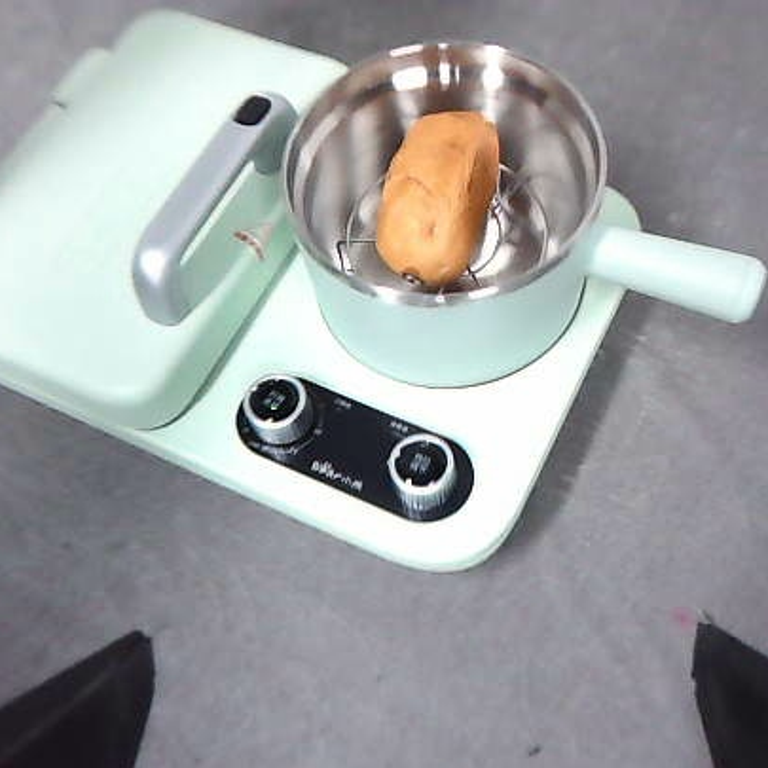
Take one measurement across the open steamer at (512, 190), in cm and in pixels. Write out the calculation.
Actual span ≈ 15.7 cm
Endpoints: (476, 42), (551, 346)
Span in pixels = sqrt((551 - 476)^2 + (346 - 42)^2) = 313 px
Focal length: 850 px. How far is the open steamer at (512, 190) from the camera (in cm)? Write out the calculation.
Distance = focal length * actual span / span in pixels = 850 * 15.7 / 313 = 42.6 cm
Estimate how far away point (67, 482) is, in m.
0.51
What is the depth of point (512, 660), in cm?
45.2
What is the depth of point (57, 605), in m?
0.48
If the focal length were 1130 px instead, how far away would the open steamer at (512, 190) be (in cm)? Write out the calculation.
Distance = focal length * actual span / span in pixels = 1130 * 15.7 / 313 = 56.7 cm
